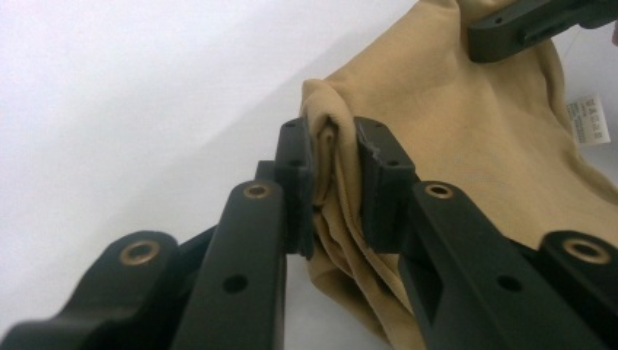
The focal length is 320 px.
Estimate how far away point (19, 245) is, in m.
0.13
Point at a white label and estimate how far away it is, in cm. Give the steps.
Position in the image: (591, 118)
Endpoints: (582, 98), (594, 145)
Apparent size = √((594 − 582)² + (145 − 98)²) = 49 px
True size ≈ 3.4 cm
Distance = focal length × true size / apparent size = 320 × 3.4 / 49 = 22.2 cm
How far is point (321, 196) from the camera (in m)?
0.10
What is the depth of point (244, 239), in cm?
6.2
